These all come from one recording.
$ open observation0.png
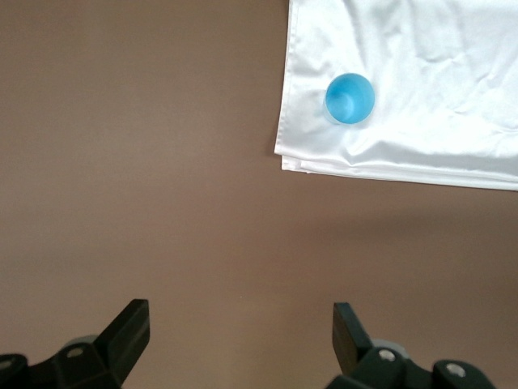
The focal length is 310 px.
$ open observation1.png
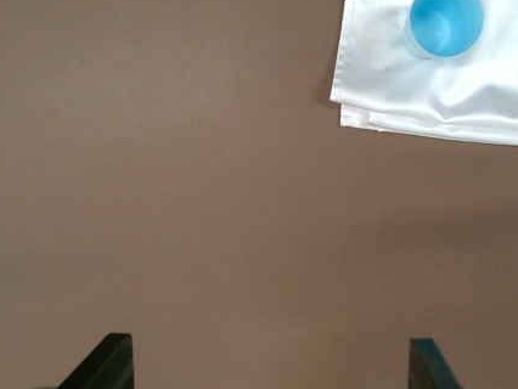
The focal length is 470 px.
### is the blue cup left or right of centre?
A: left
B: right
B: right

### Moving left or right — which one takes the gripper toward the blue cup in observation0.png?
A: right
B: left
A: right

